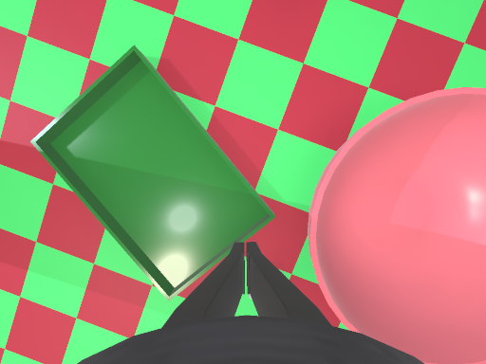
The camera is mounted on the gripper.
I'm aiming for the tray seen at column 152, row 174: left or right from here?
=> left
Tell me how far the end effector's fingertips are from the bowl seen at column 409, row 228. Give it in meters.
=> 0.12 meters
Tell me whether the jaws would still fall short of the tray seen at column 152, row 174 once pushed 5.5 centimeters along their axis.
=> no
